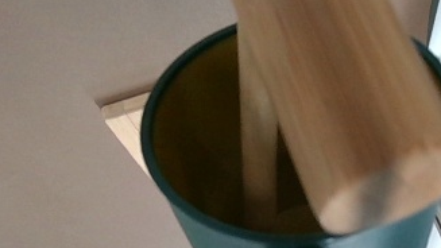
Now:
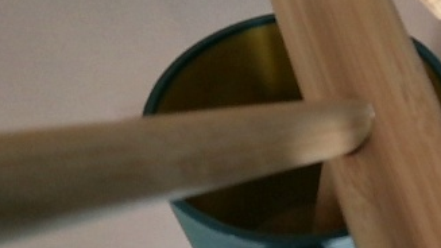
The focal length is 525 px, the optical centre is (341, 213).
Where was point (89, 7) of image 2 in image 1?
out of view
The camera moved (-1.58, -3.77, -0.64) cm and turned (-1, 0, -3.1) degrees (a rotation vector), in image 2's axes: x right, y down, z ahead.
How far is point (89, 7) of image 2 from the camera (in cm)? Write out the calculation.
In image 1: out of view, so can't triangulate
Depth ≈ 34.1 cm
